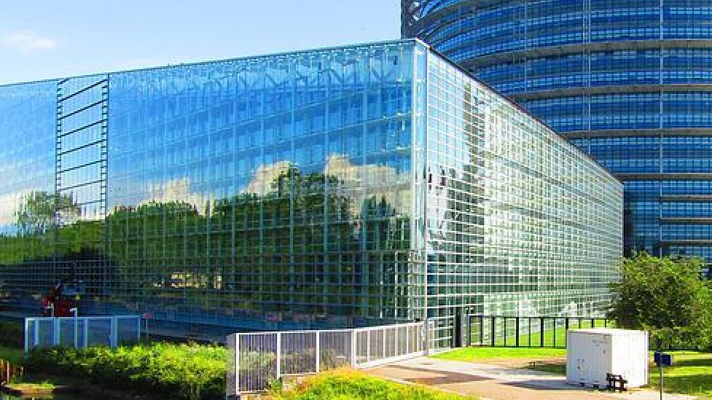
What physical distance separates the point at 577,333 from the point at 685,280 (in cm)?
776

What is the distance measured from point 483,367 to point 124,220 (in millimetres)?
35269

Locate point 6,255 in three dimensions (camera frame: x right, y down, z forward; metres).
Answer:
(-32.26, 5.38, 83.46)

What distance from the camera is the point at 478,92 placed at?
151 feet

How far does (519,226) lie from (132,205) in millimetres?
27697

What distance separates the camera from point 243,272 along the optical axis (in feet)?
158

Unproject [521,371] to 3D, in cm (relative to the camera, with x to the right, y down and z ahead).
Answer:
(695, 722, 3394)

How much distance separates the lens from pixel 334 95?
42.9 metres

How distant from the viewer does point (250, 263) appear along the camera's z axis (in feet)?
155

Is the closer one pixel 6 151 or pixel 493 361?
pixel 493 361

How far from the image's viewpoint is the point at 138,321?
148 feet

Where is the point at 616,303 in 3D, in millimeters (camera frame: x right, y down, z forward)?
(11857, 4691, 36235)

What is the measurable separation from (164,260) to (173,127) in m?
8.75

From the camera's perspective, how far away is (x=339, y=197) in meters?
41.7

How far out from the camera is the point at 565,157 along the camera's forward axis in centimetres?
6211

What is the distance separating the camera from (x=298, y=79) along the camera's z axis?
45.2m

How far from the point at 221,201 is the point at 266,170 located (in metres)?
5.13

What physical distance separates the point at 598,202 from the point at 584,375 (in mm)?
47267

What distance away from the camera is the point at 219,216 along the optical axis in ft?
166

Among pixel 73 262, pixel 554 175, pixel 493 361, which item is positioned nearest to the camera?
pixel 493 361

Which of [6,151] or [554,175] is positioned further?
[6,151]

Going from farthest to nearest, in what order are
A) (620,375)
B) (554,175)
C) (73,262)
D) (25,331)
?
1. (73,262)
2. (554,175)
3. (25,331)
4. (620,375)

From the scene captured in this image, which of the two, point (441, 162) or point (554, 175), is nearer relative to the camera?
point (441, 162)
